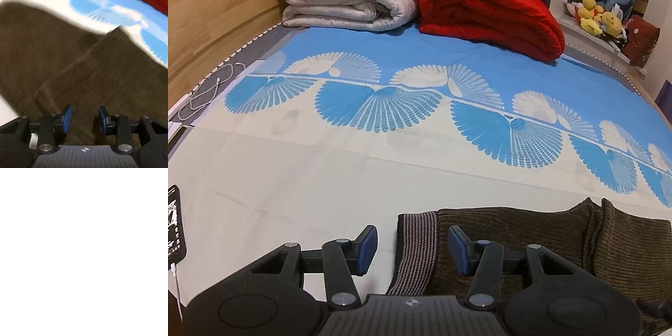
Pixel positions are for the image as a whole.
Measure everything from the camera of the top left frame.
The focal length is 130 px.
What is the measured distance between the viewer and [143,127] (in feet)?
0.261

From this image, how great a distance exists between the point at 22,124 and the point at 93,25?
340 millimetres

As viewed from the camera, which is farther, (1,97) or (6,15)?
(6,15)

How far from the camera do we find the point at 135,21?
446 millimetres

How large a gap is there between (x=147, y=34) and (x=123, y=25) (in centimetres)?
9.5

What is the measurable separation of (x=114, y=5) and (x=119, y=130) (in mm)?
565

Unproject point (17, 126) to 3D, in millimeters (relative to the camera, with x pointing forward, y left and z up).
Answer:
(80, 45, -30)

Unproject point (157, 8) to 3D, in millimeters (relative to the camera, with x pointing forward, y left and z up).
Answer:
(688, -486, 489)

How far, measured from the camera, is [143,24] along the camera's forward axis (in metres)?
0.451

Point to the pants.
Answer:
[105,68]

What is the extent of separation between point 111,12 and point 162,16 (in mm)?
427

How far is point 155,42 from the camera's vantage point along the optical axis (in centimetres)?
38.8

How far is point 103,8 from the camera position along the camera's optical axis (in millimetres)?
443

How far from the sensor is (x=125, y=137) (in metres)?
0.068

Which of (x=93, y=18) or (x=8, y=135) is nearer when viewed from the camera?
(x=8, y=135)

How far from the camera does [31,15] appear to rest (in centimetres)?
25.7

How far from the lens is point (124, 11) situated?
48.3 cm

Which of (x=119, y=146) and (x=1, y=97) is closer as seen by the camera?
(x=119, y=146)
